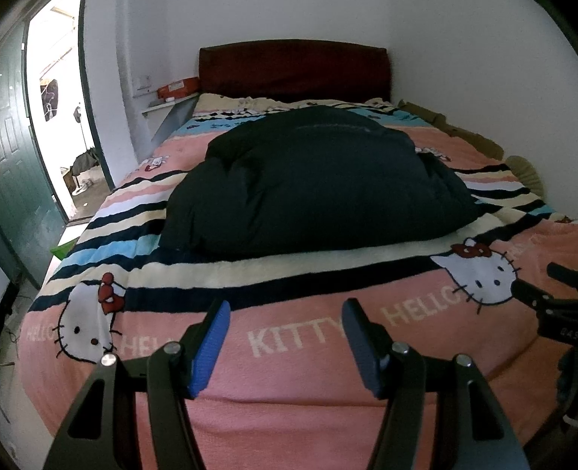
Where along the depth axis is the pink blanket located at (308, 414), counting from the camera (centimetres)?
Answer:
14.7cm
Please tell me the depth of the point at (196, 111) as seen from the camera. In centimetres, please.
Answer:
133.0cm
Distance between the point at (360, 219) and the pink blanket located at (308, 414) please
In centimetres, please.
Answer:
22.3cm
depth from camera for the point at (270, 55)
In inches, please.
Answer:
50.2in
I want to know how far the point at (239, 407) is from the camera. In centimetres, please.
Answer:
15.3cm
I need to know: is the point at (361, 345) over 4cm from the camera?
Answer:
yes
